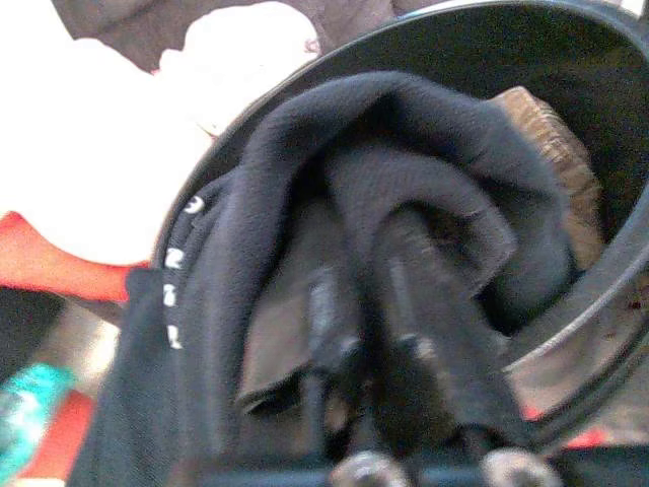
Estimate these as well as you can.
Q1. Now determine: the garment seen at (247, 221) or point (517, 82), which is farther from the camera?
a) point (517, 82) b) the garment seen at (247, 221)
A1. a

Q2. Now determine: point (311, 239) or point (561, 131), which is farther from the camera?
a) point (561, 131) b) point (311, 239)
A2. a

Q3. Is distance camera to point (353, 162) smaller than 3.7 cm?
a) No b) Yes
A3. a

